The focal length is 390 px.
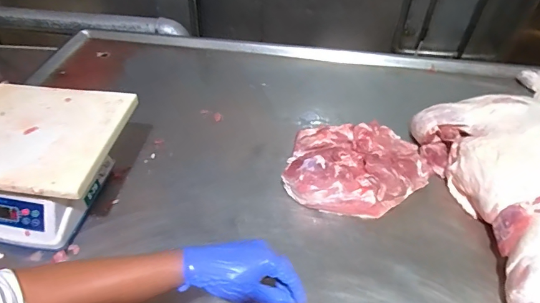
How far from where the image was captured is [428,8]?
6.836 ft

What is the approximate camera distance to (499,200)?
0.833m

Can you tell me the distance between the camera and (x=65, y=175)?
70.7cm

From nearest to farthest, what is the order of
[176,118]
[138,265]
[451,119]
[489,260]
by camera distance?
[138,265] → [489,260] → [451,119] → [176,118]

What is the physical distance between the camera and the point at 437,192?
947mm

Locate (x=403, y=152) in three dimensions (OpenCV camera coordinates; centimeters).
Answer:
(31.8, 0.1, 95.6)

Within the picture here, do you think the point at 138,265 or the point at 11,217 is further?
the point at 11,217

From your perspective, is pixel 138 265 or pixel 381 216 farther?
pixel 381 216

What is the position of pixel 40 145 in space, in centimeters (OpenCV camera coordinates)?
(-47.5, -1.2, 77.3)

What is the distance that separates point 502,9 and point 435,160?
146.2 cm

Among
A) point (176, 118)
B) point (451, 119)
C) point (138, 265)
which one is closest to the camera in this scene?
point (138, 265)

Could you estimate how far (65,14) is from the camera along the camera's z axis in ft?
5.951

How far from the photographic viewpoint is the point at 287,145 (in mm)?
1012

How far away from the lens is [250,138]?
1.312 meters

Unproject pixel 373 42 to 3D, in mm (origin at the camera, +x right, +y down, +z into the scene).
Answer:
(573, -613, 2198)

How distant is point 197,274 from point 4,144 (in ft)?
1.939

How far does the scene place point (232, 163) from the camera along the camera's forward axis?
0.986 m

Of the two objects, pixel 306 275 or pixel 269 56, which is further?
pixel 269 56

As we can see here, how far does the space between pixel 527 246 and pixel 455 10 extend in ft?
5.441

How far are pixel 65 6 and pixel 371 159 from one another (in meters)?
2.281

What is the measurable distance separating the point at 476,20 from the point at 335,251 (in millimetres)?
1764

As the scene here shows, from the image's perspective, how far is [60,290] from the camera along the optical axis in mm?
426

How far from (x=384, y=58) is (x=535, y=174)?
25.51 inches
